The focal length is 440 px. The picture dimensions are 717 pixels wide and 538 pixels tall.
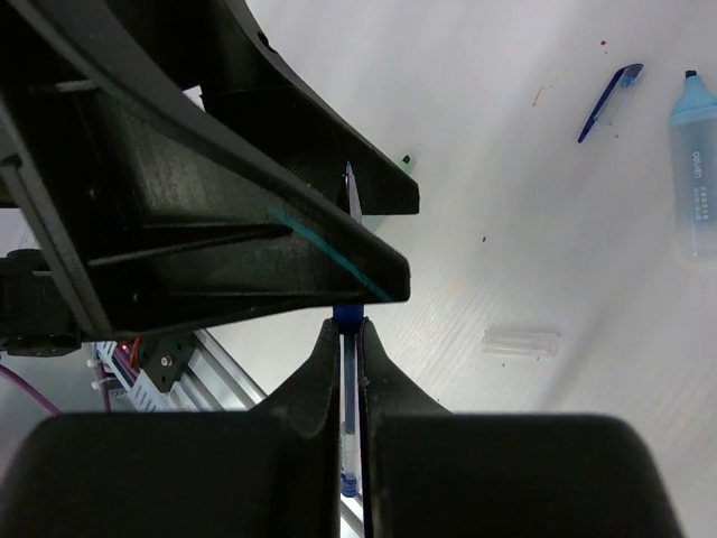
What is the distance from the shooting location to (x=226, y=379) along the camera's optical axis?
0.404m

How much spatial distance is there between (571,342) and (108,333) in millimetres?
243

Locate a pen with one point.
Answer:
(350, 387)

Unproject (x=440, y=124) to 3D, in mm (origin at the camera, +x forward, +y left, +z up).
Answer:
(314, -61, 104)

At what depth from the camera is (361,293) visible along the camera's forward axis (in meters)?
0.117

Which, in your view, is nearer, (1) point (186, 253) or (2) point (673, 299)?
(1) point (186, 253)

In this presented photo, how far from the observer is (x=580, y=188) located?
0.863 ft

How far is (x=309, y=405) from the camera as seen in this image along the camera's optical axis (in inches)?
3.17

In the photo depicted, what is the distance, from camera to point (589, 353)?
253 mm

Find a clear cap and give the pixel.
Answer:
(521,342)

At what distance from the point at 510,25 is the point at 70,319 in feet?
1.389

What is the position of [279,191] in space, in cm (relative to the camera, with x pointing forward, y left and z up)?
(10.3, 1.8, 1.9)

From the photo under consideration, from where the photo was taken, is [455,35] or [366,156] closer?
[366,156]

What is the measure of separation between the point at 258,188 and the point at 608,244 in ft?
0.742

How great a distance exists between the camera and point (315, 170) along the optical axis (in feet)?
0.527

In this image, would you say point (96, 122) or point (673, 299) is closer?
point (96, 122)

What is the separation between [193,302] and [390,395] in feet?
0.213

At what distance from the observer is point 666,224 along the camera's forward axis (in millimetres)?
239

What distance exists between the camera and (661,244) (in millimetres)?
239
